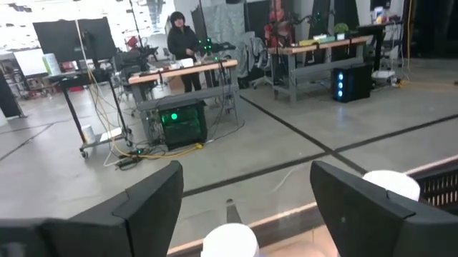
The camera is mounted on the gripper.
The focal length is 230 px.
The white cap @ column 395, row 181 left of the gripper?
no
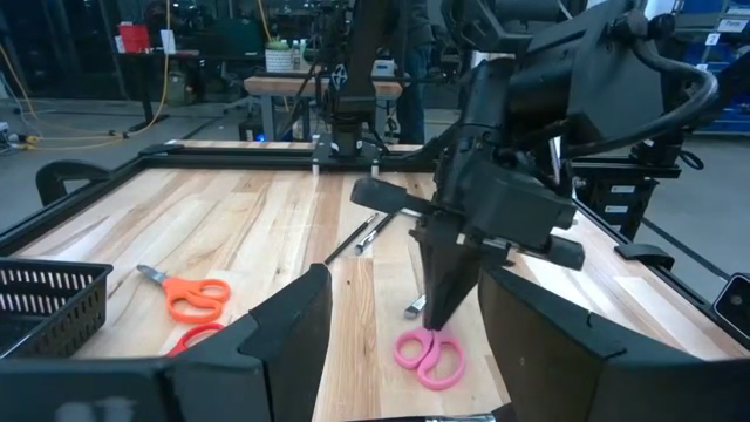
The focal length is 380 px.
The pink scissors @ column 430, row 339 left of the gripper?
no
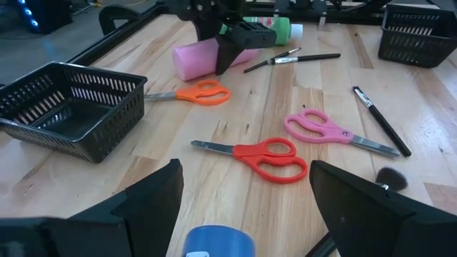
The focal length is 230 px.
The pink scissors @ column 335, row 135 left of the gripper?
no
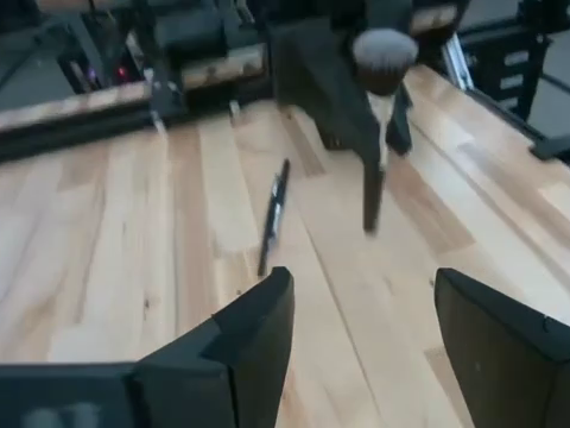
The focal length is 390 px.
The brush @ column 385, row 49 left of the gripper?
no
